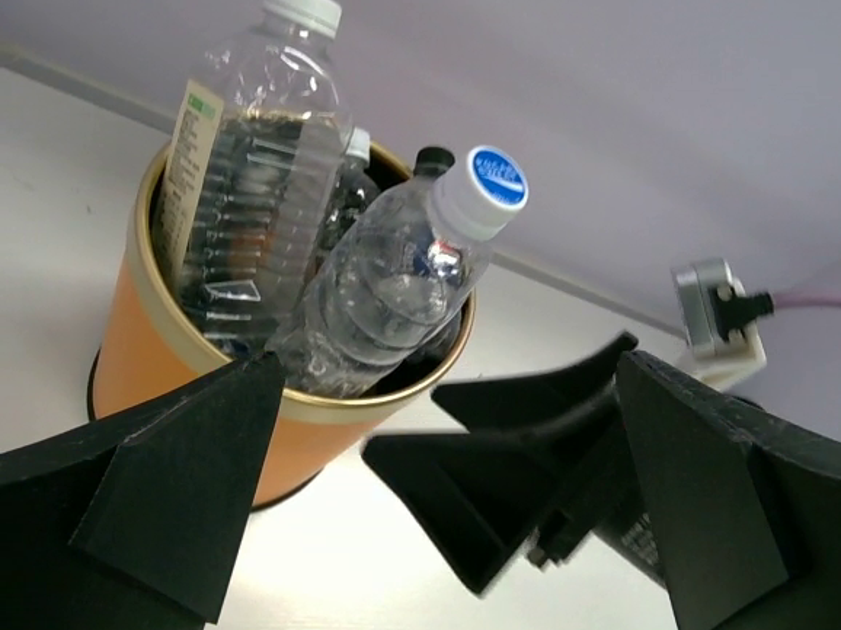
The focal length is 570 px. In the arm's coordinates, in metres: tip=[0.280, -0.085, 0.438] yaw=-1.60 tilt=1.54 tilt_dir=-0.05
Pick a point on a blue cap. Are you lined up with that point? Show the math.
Blue cap: pixel (498, 176)
Where the gripper would land if it went straight down: (167, 598)
Gap right in the image ~ 0.022 m
Gap up in the image ~ 0.090 m
Image right, in the arm's axes = (cos(yaw), sin(yaw)) = (cos(-1.60), sin(-1.60)) = (-0.029, -1.000)
Image up, in the arm's axes = (-sin(yaw), cos(yaw)) = (1.000, -0.029)
Move = gap right * image right + gap up * image up = 0.022 * (-0.029, -1.000) + 0.090 * (1.000, -0.029) = (0.089, -0.025) m
New position = tip + move = (0.280, -0.085) + (0.089, -0.025) = (0.369, -0.110) m
Length of the move = sqrt(0.089**2 + (-0.025)**2) = 0.092 m
Lined up (within 0.02 m)? 0.092 >= 0.02, so no
